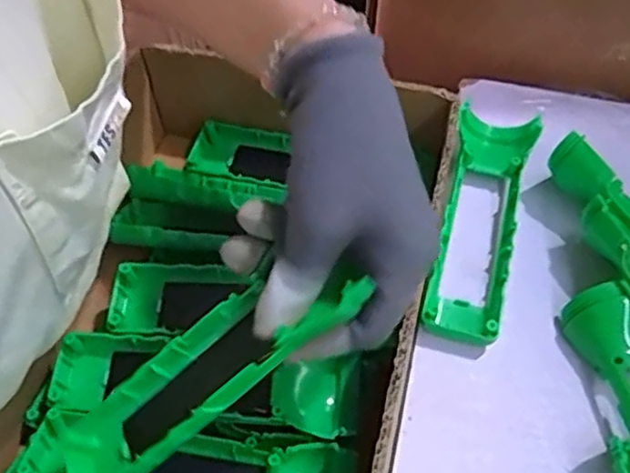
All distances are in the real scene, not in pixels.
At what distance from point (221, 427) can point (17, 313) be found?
0.444 feet

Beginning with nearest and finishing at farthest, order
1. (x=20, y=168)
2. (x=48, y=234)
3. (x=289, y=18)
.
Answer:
1. (x=20, y=168)
2. (x=48, y=234)
3. (x=289, y=18)

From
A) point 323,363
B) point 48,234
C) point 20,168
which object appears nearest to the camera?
point 20,168

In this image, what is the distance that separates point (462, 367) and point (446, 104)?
0.158 metres

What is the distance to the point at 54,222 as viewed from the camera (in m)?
0.260

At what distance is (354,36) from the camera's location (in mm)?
283

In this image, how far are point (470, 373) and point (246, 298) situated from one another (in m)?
0.140

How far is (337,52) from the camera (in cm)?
27.9

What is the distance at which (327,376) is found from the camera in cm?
37.3

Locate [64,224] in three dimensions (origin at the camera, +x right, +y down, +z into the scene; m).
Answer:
(-0.100, -0.005, 0.267)

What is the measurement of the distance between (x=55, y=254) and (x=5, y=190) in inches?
1.94

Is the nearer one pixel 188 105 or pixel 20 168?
pixel 20 168

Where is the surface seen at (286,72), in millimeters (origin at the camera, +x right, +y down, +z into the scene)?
(-13, -73, 298)

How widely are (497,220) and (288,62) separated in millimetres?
192

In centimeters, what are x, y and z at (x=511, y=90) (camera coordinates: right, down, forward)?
(14.2, -10.6, 48.4)

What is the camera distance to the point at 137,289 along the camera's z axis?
39.6 cm

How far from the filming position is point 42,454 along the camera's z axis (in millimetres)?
348

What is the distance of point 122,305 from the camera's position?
39.4 centimetres

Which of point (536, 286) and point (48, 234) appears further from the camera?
point (536, 286)

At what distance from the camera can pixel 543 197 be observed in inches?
16.98

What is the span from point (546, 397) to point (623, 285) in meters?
0.074

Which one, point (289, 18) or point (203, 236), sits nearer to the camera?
point (289, 18)

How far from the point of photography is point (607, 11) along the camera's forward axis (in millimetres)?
488
